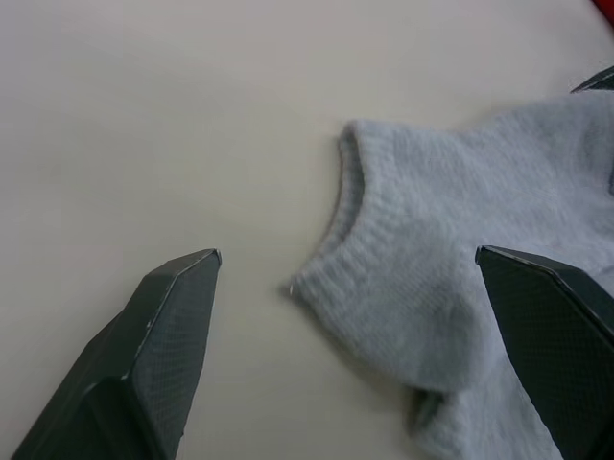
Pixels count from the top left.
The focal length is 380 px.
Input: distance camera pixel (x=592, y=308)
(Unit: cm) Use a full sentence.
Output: Pixel (x=592, y=308) sits 6.2 centimetres from the camera.
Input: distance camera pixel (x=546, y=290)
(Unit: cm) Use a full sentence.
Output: Pixel (x=546, y=290) sits 7.3 centimetres from the camera.
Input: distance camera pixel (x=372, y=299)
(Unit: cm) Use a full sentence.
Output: Pixel (x=372, y=299) sits 10.4 centimetres from the camera.
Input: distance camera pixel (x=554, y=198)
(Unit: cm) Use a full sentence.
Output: Pixel (x=554, y=198) sits 14.6 centimetres from the camera.
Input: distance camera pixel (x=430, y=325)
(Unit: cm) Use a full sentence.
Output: Pixel (x=430, y=325) sits 10.1 centimetres from the camera.
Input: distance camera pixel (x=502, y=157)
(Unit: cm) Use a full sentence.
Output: Pixel (x=502, y=157) sits 14.0 centimetres from the camera.
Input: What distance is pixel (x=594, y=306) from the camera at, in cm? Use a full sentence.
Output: Measured from the camera, pixel (x=594, y=306) is 6.3 centimetres away.
